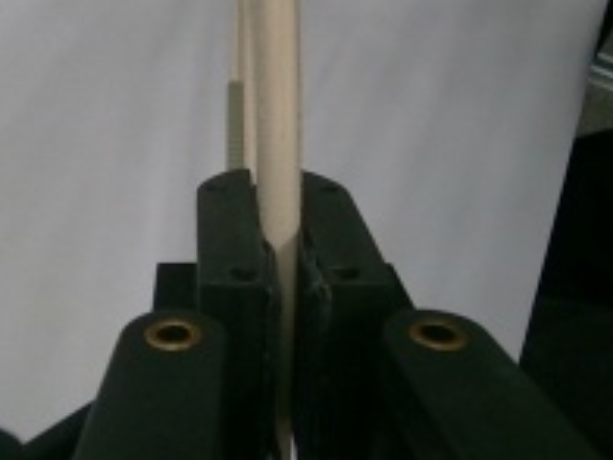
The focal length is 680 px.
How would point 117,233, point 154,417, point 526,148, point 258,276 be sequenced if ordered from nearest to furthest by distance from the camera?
point 154,417 < point 258,276 < point 117,233 < point 526,148

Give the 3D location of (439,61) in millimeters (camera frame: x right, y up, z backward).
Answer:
(55, 72, -295)

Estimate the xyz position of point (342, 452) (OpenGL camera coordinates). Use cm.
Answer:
(0.4, -2.7, -8.5)

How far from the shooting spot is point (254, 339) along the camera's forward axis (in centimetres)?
8.1

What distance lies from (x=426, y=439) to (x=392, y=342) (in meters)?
0.012

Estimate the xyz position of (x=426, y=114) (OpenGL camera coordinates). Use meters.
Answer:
(0.046, 0.046, -0.278)

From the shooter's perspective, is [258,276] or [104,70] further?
[104,70]

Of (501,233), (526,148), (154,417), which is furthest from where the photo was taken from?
(526,148)

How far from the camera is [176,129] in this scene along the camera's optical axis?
0.824ft

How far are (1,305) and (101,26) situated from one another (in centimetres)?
13.1

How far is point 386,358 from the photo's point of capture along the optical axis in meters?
0.074

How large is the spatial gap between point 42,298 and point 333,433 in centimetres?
15.0

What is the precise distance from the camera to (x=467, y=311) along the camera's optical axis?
0.234 metres

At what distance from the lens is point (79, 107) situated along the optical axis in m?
0.248

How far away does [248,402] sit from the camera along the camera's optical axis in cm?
8.2

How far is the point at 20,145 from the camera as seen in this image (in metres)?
0.235

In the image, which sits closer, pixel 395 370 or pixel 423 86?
pixel 395 370

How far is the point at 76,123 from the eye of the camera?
0.802ft

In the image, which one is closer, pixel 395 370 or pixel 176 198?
pixel 395 370

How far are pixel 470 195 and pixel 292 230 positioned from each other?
179 millimetres

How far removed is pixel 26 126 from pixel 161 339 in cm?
19.5

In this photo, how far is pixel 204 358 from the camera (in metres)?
0.069

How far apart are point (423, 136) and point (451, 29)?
65mm
